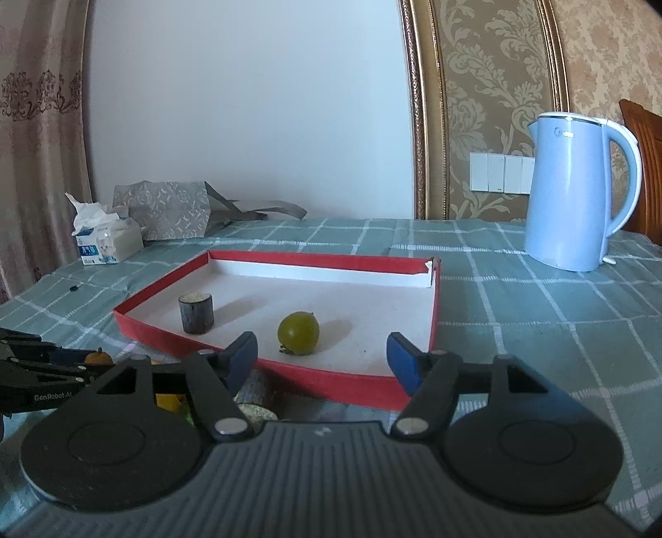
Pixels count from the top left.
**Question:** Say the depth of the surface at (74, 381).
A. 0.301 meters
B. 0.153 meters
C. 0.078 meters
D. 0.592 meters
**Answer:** B

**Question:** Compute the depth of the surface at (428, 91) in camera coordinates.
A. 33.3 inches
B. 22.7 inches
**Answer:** B

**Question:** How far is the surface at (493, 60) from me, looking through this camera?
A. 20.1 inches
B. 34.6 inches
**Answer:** A

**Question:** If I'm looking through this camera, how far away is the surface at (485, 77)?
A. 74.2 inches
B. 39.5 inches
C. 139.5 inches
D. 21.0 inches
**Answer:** D

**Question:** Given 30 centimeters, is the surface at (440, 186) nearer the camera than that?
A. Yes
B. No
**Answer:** B

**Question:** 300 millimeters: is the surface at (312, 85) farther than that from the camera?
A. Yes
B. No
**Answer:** A

